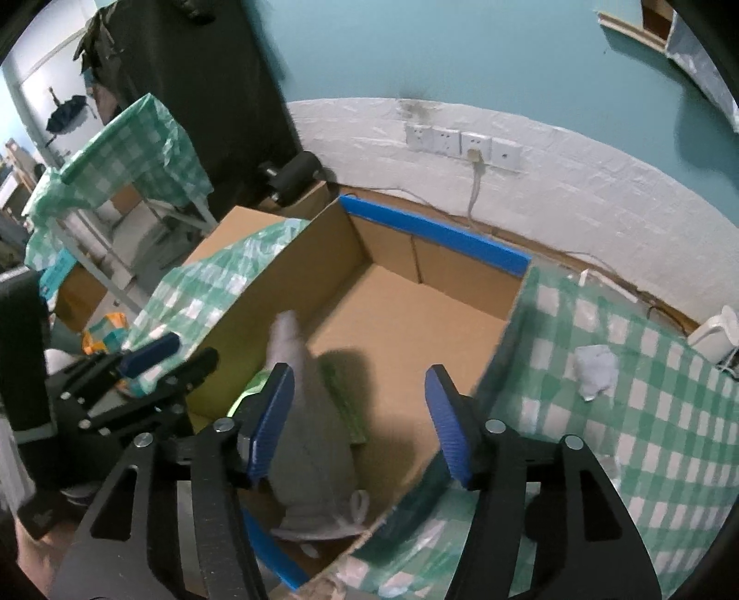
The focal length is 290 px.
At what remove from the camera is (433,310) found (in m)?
0.326

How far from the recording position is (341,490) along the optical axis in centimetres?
18.6

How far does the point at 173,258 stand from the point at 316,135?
87.6cm

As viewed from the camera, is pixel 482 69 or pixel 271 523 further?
pixel 482 69

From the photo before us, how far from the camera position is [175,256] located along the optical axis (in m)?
1.172

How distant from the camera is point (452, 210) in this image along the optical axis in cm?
87.8

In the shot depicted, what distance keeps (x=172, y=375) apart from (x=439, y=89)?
2.560 ft

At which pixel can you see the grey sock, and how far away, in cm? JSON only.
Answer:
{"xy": [310, 443], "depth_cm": 19.9}

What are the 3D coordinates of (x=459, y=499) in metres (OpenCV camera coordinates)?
(0.092, 0.183, 0.201)

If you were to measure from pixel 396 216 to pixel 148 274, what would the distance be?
1.446 meters

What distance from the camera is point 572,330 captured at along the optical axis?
0.263 m

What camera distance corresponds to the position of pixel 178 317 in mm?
436

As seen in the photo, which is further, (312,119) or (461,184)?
(312,119)

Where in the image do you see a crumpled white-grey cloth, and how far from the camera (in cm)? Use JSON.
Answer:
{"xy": [596, 369], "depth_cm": 19.9}

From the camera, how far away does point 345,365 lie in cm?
31.9

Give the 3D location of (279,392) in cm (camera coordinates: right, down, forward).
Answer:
(-2.8, 3.4, 9.6)

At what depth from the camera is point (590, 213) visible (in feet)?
1.778

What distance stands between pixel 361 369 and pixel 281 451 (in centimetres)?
14.1

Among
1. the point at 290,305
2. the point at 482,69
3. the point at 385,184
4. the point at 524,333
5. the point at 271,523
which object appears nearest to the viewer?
the point at 271,523
